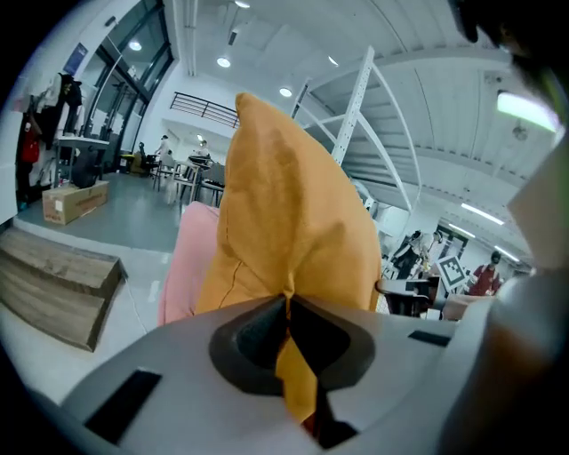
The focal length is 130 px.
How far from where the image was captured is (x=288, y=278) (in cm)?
10.5

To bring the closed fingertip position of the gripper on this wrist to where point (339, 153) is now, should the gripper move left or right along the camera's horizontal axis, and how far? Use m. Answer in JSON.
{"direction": "right", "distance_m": 0.205}

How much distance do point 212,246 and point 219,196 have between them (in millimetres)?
2402

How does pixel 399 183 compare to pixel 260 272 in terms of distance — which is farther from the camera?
pixel 399 183

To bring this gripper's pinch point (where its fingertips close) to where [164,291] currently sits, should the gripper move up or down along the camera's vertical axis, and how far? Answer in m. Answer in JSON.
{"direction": "down", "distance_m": 0.076}

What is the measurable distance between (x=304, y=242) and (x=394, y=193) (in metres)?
1.56

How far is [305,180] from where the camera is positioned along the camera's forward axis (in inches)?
4.11

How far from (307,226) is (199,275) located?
305mm

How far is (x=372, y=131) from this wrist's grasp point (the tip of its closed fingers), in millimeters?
790

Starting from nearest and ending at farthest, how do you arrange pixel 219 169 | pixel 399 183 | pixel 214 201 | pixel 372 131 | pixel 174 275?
pixel 174 275 → pixel 372 131 → pixel 399 183 → pixel 219 169 → pixel 214 201

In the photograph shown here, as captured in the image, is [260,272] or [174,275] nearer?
[260,272]

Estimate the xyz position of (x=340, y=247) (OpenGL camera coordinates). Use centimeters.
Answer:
(4.8, -1.6, -11.1)

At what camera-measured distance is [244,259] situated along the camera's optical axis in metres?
0.11

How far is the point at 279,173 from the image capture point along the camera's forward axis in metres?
0.11

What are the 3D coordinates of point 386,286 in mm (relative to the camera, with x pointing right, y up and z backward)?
(199, -113, -217)

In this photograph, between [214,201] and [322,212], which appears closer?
[322,212]

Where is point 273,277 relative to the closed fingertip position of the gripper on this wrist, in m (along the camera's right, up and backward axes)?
(-0.018, 0.013, 0.002)

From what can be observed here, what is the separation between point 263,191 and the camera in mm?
107

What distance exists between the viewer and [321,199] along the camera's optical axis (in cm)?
11.0

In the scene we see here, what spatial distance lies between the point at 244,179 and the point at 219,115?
237.78 inches

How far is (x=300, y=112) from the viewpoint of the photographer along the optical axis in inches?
31.56

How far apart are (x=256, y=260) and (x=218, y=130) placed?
5962 millimetres

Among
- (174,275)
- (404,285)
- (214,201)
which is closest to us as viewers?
(404,285)

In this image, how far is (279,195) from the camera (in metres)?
0.11

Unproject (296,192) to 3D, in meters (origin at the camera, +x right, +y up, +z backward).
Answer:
(0.009, 0.030, -0.105)

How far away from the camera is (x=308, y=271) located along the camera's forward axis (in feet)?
0.35

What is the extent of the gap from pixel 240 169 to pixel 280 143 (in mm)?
41
